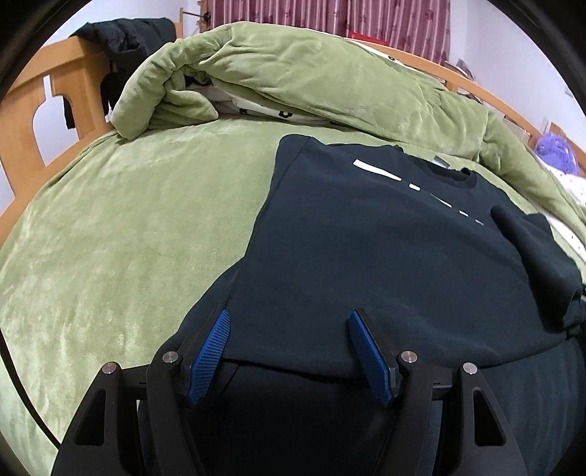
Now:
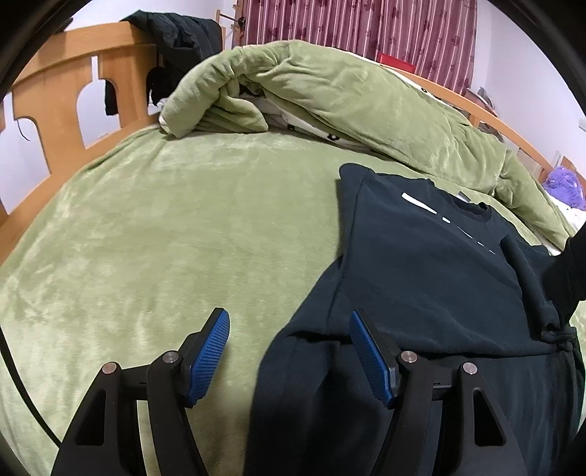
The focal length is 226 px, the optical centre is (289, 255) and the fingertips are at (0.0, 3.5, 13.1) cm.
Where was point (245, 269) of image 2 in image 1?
[149, 272]
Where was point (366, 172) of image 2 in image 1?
[305, 141]
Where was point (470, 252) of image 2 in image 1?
[449, 225]
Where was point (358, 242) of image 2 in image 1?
[272, 225]
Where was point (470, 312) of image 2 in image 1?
[449, 305]
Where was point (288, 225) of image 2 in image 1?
[208, 216]
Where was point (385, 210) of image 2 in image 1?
[323, 182]
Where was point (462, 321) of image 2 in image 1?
[435, 320]
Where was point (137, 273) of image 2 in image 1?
[67, 285]
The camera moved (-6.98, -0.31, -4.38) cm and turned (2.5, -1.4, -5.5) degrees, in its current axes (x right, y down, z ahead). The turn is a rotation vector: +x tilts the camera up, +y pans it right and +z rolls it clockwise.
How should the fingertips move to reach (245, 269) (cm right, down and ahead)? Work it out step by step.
Same point in image 1: (149, 272)
Lens distortion: too large to triangulate
Depth ≈ 20.2 cm
Right of the camera = (x − centre x) × depth ÷ focal length = (245 − 289) × 20.2 ÷ 226 = -3.9 cm
Down from the camera = (y − centre y) × depth ÷ focal length = (269 − 255) × 20.2 ÷ 226 = 1.3 cm
Offset = (right, down, depth) − fingertips = (-3.9, 1.3, 20.2) − (0.0, 3.5, 13.1) = (-3.9, -2.2, 7.1) cm
Between the fingers? no
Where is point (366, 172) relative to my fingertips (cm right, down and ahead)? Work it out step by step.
Same point in image 1: (305, 141)
Lens distortion: too large to triangulate
Depth ≈ 29.0 cm
Right of the camera ≈ 10.8 cm
Down from the camera ≈ -11.6 cm
Offset = (right, down, depth) − fingertips = (10.8, -11.6, 29.0) − (0.0, 3.5, 13.1) = (10.8, -15.1, 15.9) cm
Between the fingers? no
